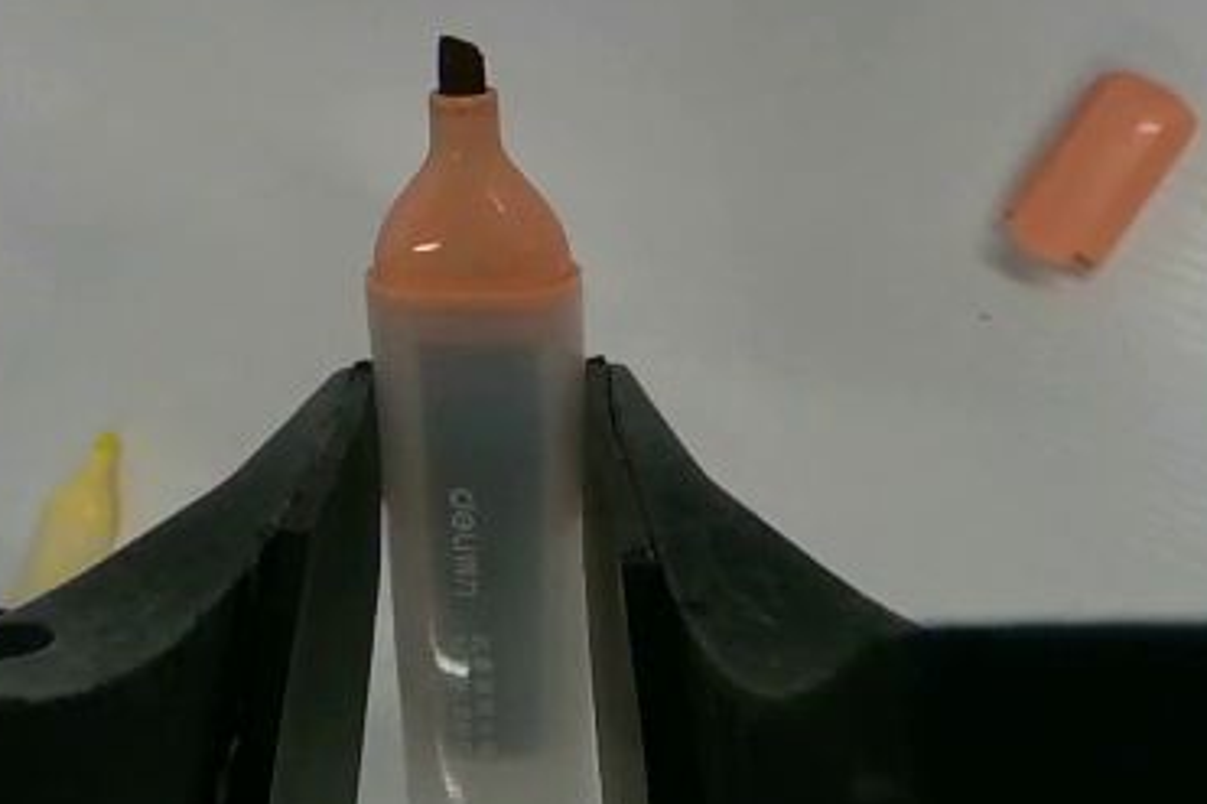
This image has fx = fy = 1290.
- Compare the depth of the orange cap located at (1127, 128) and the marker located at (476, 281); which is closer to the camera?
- The marker
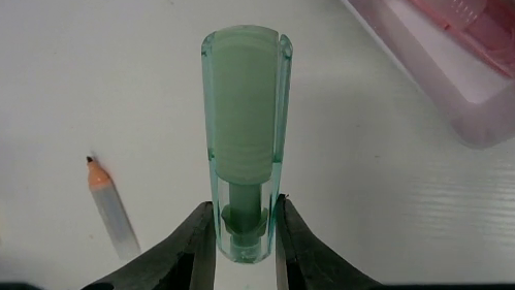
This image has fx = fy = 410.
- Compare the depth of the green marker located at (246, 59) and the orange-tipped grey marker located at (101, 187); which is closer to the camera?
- The green marker
